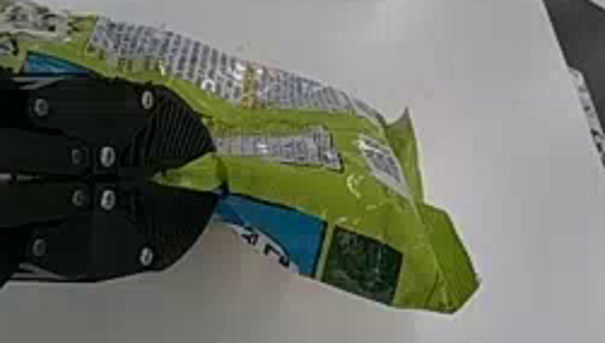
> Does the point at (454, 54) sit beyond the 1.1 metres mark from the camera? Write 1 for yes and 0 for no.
0
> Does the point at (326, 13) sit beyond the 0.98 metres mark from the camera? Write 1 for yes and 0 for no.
0
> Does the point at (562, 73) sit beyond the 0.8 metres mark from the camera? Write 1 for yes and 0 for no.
0
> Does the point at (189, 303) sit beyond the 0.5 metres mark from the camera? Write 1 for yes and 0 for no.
0
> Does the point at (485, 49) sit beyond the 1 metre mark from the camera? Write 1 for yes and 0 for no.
0
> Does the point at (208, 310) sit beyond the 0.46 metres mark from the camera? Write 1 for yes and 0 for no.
0
